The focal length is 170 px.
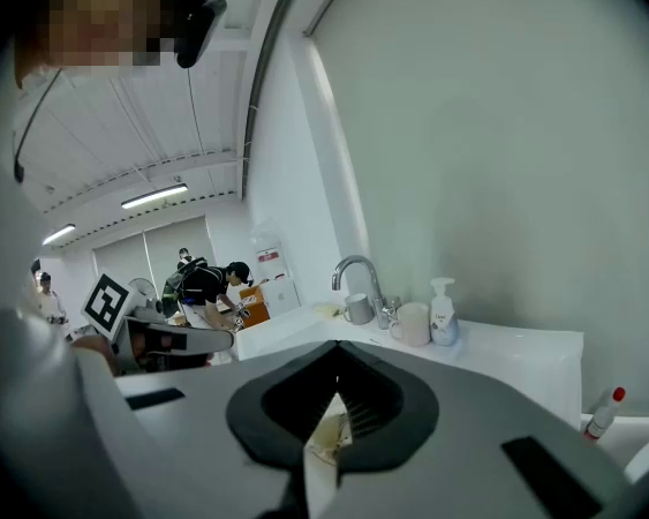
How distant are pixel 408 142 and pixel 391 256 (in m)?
0.44

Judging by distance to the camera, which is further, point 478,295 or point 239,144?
point 239,144

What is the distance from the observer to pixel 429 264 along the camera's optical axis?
0.54 metres

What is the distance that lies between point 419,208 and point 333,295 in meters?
0.61

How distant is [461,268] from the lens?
435 millimetres

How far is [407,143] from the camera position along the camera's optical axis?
48.9cm

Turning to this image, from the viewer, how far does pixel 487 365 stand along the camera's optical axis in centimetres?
24.5

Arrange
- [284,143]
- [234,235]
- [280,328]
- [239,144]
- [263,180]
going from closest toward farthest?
[280,328] < [284,143] < [263,180] < [239,144] < [234,235]

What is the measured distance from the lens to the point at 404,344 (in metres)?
0.41

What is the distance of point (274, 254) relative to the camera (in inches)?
64.69

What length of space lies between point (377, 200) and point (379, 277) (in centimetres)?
35.1

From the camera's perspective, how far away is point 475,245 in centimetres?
38.5

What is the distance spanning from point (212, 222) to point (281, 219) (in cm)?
331.5

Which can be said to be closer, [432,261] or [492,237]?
[492,237]

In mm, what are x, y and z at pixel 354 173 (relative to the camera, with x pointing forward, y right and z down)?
(767, 137, -409)

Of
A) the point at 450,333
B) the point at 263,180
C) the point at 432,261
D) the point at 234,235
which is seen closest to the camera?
the point at 450,333

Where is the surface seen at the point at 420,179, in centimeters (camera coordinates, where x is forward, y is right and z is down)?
(49.2, 31.1, -26.6)

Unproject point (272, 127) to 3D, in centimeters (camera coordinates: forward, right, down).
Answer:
(117.6, -43.2, -104.6)

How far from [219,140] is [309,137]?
2.28 meters

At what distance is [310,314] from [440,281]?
63.0 cm

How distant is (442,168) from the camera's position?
41.7cm

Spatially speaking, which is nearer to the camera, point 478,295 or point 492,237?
point 492,237

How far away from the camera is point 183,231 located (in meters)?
3.65
